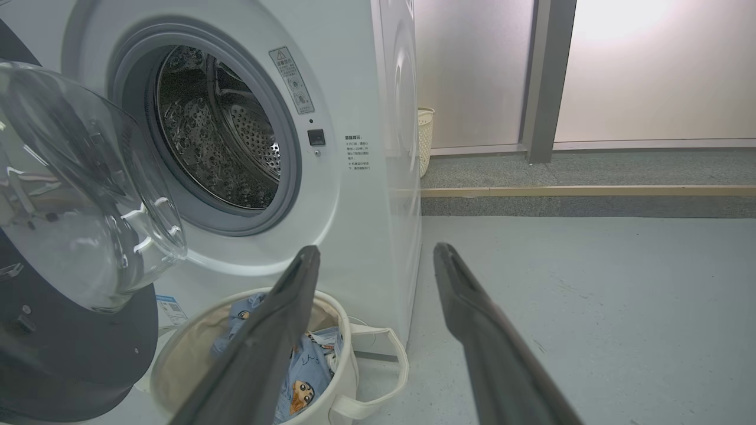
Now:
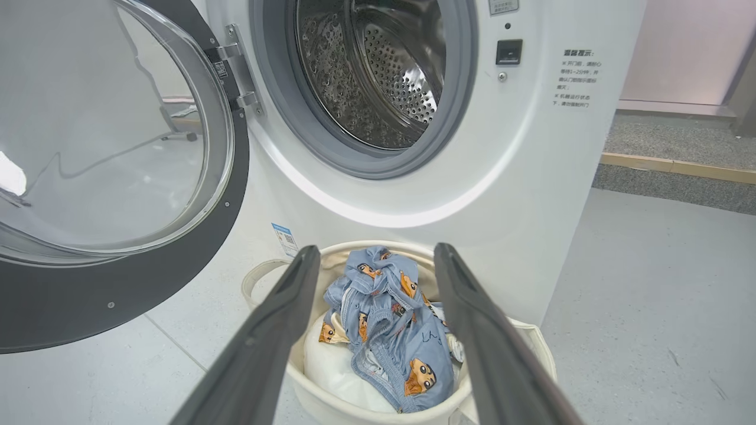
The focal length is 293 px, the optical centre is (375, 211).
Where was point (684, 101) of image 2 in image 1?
[495, 143]
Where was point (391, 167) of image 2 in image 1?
[258, 224]
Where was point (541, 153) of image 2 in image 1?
[353, 200]
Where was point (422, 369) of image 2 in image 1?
[301, 388]
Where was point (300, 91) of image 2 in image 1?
[168, 168]
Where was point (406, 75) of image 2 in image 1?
[275, 144]
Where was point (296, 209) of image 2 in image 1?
[176, 276]
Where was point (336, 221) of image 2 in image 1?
[218, 280]
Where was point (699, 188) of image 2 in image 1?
[510, 203]
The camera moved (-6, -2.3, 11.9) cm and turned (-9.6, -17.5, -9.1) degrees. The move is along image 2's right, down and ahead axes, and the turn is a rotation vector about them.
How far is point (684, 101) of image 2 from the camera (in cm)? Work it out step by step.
In image 1: (495, 143)
Lens distortion: too large to triangulate
Depth ≈ 92.6 cm
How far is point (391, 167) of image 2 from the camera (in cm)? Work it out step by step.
In image 1: (258, 224)
Lens distortion: small
With the camera's turn undone = (258, 224) rotated by (9.6, 17.5, 9.1) degrees = (356, 165)
Shift in x = 356 - 391 = -35 px
Pixels from centre = 356 - 375 = -19 px
Depth = (focal length * move right - pixels from centre * move ahead) / shift = (293 * (-6) - (-19) * 11.9) / (-35) = (-1758 - (-226.1)) / (-35) = -1531.9 / (-35) = 43.8 cm
